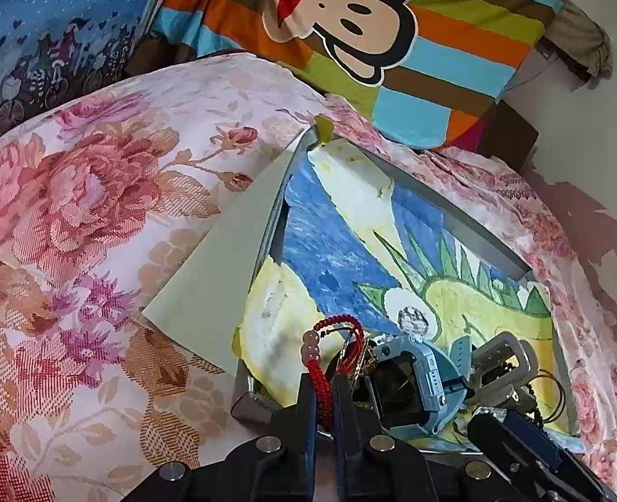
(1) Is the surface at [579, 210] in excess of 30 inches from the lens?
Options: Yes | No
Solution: Yes
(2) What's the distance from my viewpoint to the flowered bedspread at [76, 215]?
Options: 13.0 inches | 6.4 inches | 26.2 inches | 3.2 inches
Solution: 6.4 inches
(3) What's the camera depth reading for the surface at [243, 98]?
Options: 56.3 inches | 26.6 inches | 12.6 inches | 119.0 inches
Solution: 12.6 inches
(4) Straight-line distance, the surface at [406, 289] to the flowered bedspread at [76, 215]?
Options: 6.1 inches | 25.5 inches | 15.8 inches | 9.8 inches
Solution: 9.8 inches
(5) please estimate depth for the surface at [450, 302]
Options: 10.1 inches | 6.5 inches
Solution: 10.1 inches
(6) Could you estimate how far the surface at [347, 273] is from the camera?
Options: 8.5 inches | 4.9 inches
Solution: 8.5 inches
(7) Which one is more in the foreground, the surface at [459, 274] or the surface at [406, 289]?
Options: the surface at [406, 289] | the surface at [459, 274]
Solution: the surface at [406, 289]
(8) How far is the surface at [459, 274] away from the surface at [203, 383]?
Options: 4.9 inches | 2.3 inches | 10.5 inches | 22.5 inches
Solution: 10.5 inches
